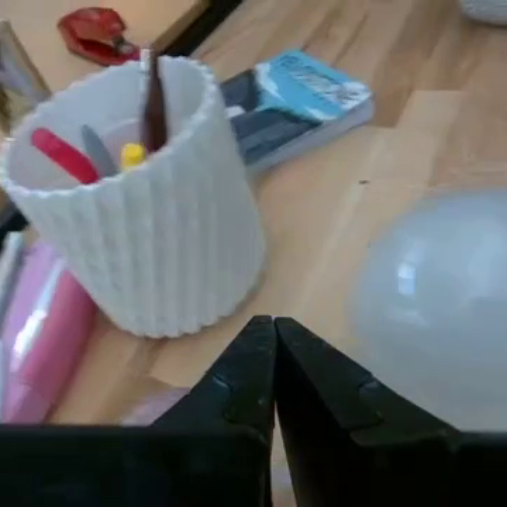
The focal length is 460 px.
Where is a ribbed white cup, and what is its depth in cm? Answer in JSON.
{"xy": [154, 231], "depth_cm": 20.7}
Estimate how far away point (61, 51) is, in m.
0.678
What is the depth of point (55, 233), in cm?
21.1
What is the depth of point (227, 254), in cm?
24.2
